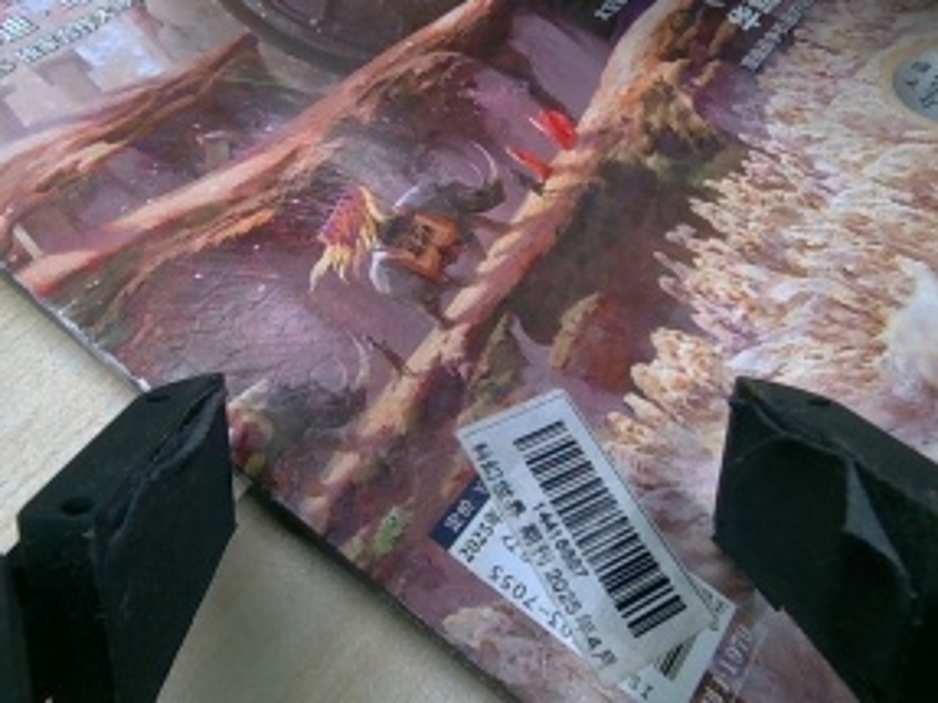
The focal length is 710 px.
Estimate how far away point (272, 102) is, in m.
0.138
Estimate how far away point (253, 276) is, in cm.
11.7
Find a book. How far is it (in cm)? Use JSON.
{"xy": [472, 217], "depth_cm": 12.8}
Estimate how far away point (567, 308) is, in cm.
12.0
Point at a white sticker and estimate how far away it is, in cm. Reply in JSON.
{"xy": [472, 534], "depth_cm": 10.0}
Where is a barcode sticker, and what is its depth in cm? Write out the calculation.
Position in the image: (629, 600)
Endpoints: (501, 414), (663, 656)
Apparent size = sqrt((663 - 501)^2 + (656 - 414)^2) = 291 px
Physical size: about 4.1 cm
Depth = focal length * physical size / apparent size = 710 * 4.1 / 291 = 10.0 cm
